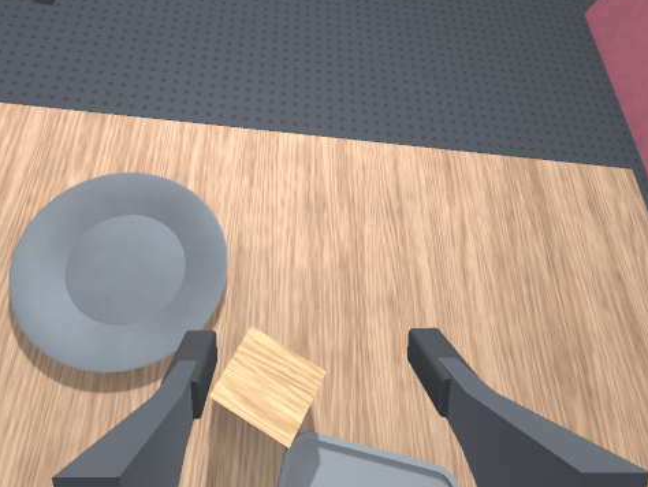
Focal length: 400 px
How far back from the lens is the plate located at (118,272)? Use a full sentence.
In this image, the depth of the plate located at (118,272) is roughly 0.402 m.
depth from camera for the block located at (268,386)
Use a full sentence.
Measured from the camera, the block located at (268,386) is 0.323 m away.
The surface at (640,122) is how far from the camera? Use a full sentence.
Relative to the camera, the surface at (640,122) sits at a depth of 1.555 m.
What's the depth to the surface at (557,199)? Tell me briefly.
The camera depth at the surface at (557,199) is 0.574 m.
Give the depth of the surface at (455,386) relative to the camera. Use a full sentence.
Along the camera's viewing axis, the surface at (455,386) is 0.113 m out.
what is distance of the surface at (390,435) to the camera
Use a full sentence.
In camera coordinates, the surface at (390,435) has a depth of 0.415 m.
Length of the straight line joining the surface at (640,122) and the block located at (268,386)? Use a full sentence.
The estimated distance from the block located at (268,386) to the surface at (640,122) is 1.781 m.
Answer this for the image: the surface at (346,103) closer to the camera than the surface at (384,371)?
Nope.
